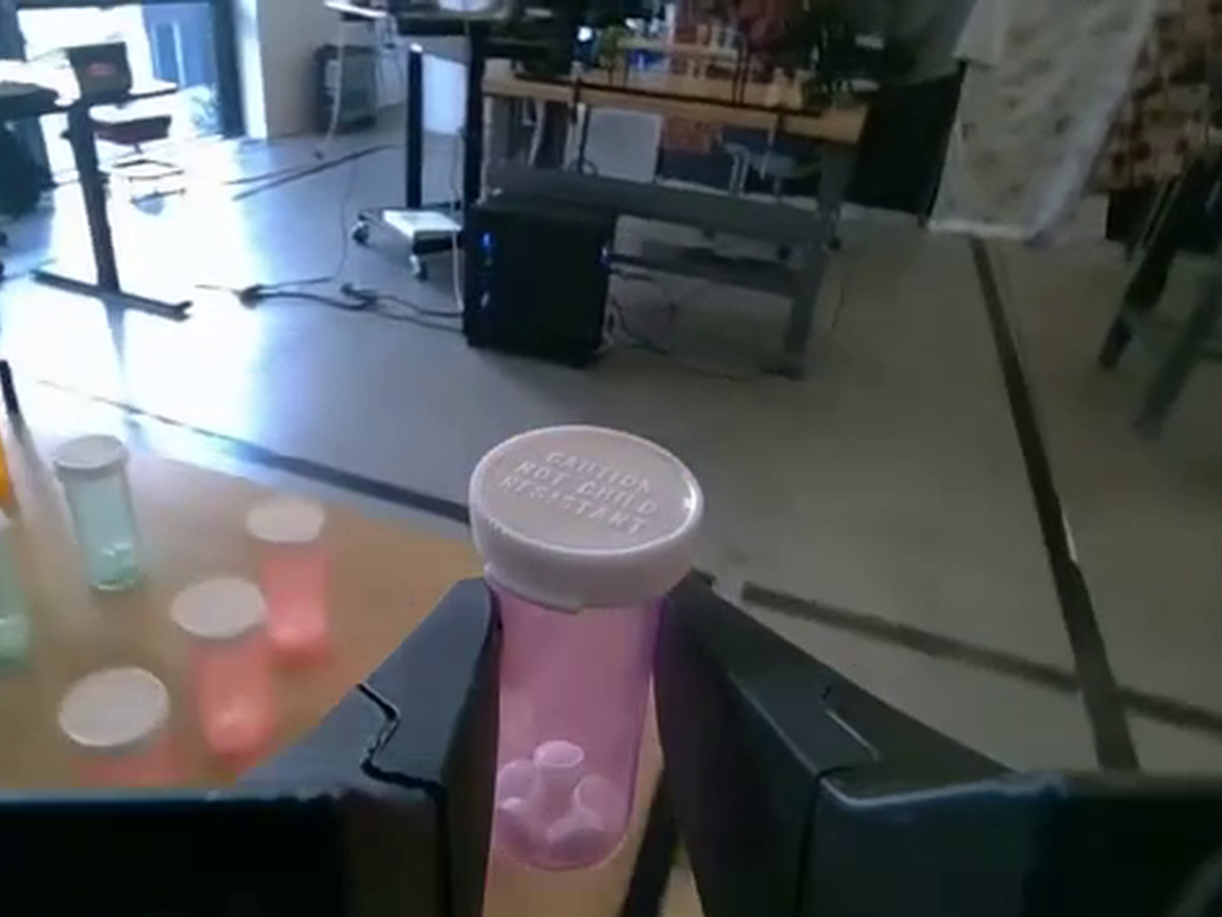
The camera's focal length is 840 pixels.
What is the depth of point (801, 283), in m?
2.943
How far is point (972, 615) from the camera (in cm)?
194.6
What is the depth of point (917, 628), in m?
1.895
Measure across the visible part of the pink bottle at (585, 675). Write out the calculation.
Real span ≈ 5.7 cm
Edges: (585, 428), (585, 866)
Apparent span = 866 - 428 = 438 px
